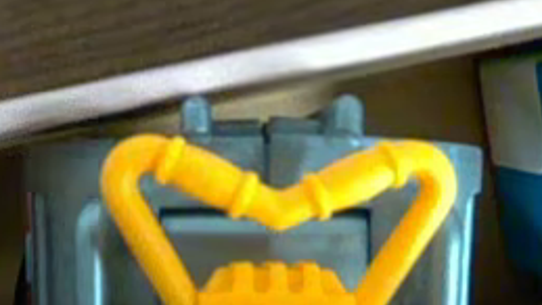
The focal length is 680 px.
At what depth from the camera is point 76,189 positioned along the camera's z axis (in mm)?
71

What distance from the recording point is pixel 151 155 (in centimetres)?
6.6

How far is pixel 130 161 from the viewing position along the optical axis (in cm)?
6.5

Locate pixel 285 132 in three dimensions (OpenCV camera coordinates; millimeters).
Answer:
(1, -2, 75)

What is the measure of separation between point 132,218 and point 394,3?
0.375ft

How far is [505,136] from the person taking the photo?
15.1 centimetres

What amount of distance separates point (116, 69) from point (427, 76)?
0.231 feet

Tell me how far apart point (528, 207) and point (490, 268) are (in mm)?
18

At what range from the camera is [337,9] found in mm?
161

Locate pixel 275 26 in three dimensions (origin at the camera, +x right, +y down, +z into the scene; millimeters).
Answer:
(1, -29, 159)

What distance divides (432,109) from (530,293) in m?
0.047

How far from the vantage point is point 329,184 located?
0.066 metres

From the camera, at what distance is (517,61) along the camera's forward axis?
143 millimetres

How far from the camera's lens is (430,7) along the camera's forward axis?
16.4 cm

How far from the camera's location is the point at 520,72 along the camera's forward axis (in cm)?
14.3

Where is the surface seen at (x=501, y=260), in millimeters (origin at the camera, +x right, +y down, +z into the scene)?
(53, 25, 157)
